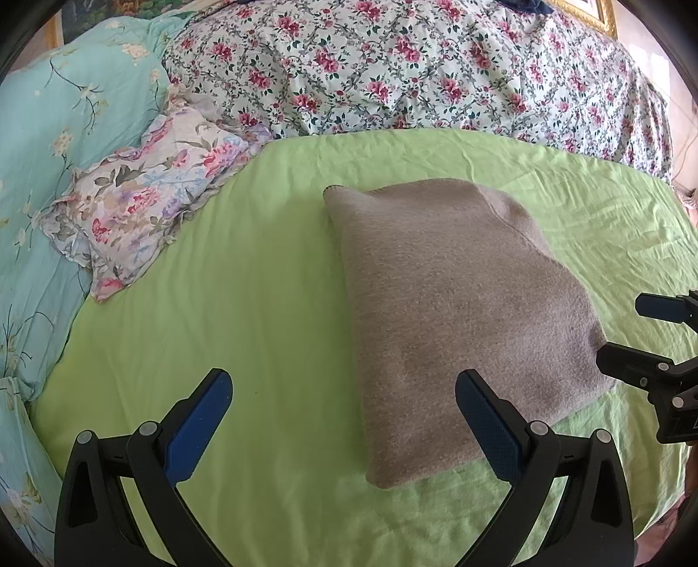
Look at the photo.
1. Can you tell how far the floral pillow located at 144,201 is from the camera?
Roughly 32.6 cm
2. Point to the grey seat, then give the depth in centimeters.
No grey seat in view, so I can't say.
3. Is there a green sheet in view? (yes/no)
Yes
4. Range to the grey-brown knitted sweater located at 458,314?
Roughly 17.9 cm
5. distance camera the surface at 548,240
Roughly 28.8 cm
6. At which pixel can you see the rose-patterned quilt, and how far away, in centimeters?
415,70, 35.6 cm
7. what is distance of the surface at 254,505 to the camera
Roughly 14.9 cm
